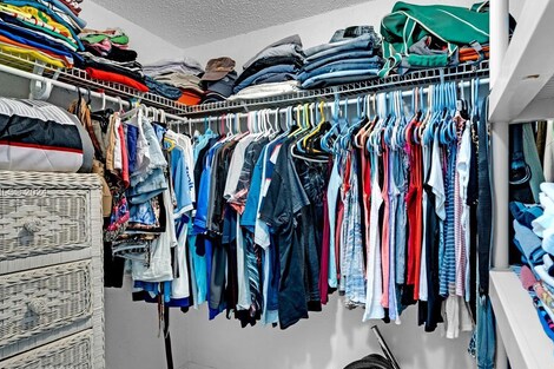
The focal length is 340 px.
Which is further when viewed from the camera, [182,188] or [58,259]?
[182,188]

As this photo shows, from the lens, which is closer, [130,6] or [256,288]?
[256,288]

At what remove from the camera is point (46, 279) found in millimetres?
959

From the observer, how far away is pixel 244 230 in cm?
151

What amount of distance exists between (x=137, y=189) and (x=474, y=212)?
1.27 meters

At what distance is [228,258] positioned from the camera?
156cm

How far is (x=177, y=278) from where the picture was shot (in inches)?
59.3

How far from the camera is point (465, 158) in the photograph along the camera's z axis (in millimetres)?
1187

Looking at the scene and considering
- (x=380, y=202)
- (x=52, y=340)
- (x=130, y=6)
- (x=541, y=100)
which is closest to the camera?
(x=541, y=100)

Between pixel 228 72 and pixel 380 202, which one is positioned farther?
pixel 228 72

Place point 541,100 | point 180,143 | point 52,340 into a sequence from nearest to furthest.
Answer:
1. point 541,100
2. point 52,340
3. point 180,143

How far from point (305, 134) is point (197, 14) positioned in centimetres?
108

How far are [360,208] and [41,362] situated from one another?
1160 mm

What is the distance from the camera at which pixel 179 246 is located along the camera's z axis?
1.53 metres

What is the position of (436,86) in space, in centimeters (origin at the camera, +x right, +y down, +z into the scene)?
(65, -40, 143)

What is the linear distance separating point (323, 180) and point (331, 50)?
2.02ft

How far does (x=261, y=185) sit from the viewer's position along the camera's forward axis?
1.45 m

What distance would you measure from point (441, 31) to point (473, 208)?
2.46ft

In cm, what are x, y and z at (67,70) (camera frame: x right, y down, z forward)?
(-84, -46, 139)

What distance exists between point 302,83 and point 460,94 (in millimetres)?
700

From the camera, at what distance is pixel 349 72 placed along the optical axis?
155 centimetres

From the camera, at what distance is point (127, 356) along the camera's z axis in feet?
6.55

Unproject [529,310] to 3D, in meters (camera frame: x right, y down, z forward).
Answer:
(0.41, 0.21, 0.56)
